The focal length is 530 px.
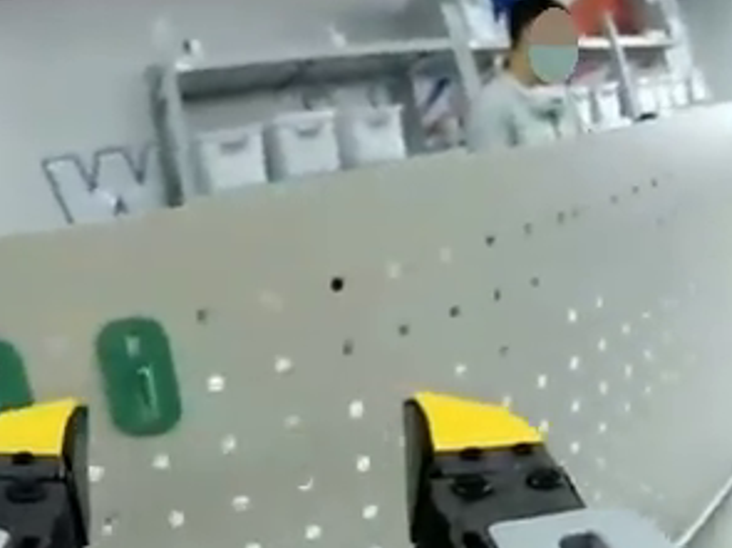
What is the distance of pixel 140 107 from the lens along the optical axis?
235.5 cm

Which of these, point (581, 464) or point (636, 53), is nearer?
point (581, 464)

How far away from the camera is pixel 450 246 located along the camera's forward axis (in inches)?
8.85

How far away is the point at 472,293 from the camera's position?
0.760ft

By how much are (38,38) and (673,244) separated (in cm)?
280.3

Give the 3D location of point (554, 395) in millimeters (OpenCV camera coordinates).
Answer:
(101, 67, 262)

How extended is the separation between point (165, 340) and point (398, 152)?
2.288m

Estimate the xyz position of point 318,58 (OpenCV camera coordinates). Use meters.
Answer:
(-0.196, -0.982, 2.264)

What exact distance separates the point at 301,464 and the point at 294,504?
0.018 metres

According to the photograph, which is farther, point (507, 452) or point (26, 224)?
point (26, 224)

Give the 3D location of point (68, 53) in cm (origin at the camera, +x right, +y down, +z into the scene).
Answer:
(-147.9, -108.2, 216.2)

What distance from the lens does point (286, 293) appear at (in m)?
0.192

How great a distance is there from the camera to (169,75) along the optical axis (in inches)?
73.13

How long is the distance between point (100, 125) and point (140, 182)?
1.165ft

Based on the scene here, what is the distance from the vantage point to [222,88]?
2.294 m

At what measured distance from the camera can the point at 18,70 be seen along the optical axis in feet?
6.737

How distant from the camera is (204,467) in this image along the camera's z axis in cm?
18.2

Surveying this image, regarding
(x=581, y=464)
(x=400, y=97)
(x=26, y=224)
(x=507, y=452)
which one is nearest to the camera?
(x=507, y=452)

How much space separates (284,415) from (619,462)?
0.236 meters

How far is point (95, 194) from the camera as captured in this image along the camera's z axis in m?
2.286

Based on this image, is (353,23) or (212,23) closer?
(212,23)

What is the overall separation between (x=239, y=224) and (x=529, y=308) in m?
0.146

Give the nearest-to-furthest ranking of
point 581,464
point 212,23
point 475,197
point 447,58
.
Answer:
1. point 475,197
2. point 581,464
3. point 212,23
4. point 447,58
